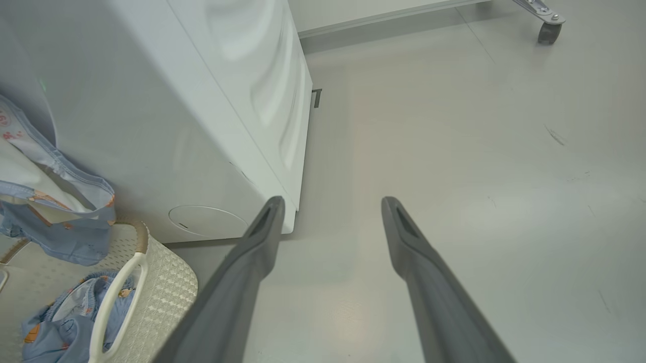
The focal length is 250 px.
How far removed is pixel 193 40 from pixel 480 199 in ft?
1.320

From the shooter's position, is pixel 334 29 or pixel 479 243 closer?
pixel 479 243

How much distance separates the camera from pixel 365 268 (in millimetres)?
346

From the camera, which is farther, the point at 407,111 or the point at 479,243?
the point at 407,111

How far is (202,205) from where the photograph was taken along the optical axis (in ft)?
1.030

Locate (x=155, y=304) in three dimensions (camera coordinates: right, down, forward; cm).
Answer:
(-19.6, 12.2, 29.3)

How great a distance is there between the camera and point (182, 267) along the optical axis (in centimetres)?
35.3

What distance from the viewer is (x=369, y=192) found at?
42.4cm

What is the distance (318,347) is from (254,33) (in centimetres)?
40.2

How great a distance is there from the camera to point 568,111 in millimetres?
421

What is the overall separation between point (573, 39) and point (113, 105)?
0.883 m

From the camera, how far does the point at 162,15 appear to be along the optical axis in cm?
16.6

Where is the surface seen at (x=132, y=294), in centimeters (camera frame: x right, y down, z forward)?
(-30.6, 15.3, 40.1)

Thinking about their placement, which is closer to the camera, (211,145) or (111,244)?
(211,145)

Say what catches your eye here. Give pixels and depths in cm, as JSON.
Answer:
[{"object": "washer", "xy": [152, 126], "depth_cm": 21.3}]

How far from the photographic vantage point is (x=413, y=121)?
50.3 centimetres

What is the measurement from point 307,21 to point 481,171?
62.6cm

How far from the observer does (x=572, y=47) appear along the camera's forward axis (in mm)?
516
